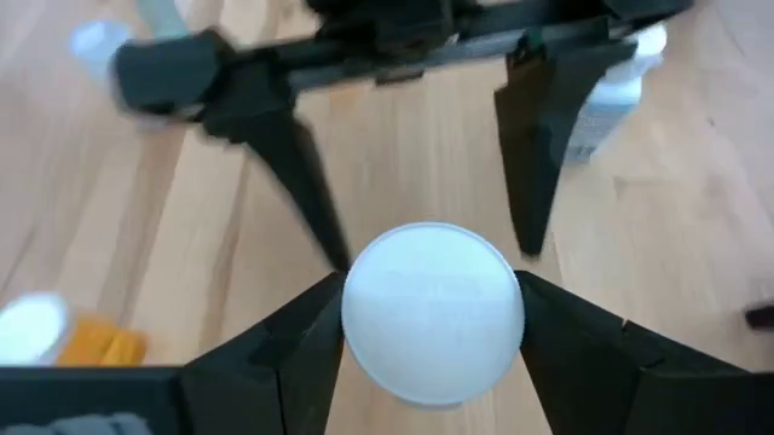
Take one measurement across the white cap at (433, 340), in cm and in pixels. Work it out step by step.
Real size: about 4.5 cm
Edge pixels: (433, 222), (433, 406)
Size in pixels = 406 - 222 = 184 px
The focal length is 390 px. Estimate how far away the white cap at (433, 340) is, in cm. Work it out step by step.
Depth = focal length * real size / size in pixels = 390 * 4.5 / 184 = 9.5 cm
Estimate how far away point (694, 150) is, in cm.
26.6
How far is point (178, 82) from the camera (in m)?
0.113
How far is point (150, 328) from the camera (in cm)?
20.2
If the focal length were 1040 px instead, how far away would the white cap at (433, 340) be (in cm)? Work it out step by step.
Depth = focal length * real size / size in pixels = 1040 * 4.5 / 184 = 25.4 cm
